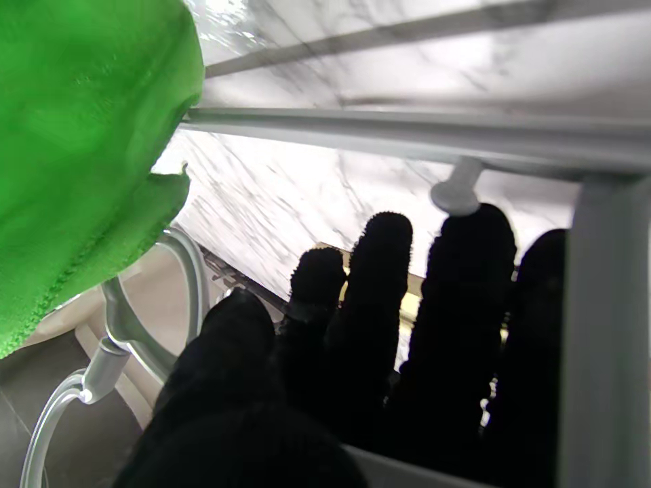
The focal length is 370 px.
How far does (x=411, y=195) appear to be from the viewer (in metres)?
0.199

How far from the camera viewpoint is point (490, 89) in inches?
5.05

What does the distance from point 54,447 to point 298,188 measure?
2.364ft

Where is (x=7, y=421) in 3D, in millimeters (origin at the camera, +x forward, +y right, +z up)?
(699, -628, -350)

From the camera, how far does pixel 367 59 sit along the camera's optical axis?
0.155 meters

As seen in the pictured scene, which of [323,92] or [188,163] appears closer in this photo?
[323,92]

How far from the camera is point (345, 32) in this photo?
15.2 cm

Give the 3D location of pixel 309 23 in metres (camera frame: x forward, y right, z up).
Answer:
(0.162, -0.007, 0.094)

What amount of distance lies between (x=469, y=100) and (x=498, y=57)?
1.9 centimetres

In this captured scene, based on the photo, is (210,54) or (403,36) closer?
(403,36)

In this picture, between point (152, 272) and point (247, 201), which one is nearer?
point (247, 201)

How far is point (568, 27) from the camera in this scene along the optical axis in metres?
0.101

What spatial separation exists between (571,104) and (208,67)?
21.8 centimetres

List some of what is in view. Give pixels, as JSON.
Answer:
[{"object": "towel", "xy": [19, 169]}]

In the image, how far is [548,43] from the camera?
10.7 centimetres

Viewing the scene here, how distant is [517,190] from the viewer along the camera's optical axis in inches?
6.32

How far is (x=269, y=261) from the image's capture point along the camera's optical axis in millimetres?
548

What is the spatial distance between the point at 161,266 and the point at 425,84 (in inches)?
33.90
